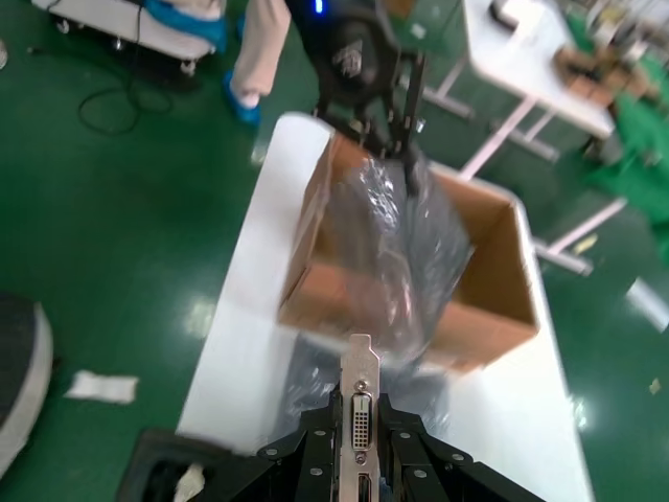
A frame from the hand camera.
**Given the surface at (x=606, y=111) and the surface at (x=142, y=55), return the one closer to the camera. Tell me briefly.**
The closer one is the surface at (x=606, y=111).

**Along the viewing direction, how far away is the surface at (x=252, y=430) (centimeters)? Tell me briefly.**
Around 49 centimetres.

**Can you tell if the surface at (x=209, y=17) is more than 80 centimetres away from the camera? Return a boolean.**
True

